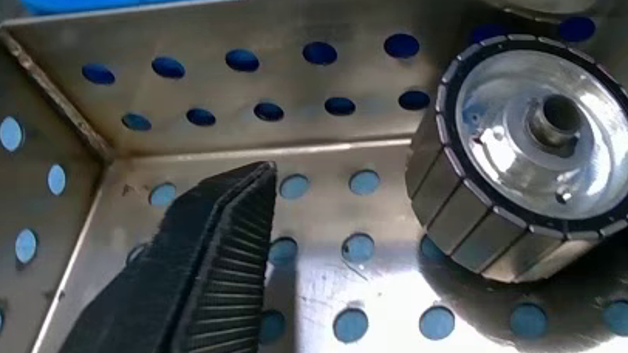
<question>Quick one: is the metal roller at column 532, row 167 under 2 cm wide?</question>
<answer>No</answer>
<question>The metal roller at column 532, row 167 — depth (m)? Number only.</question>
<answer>0.089</answer>
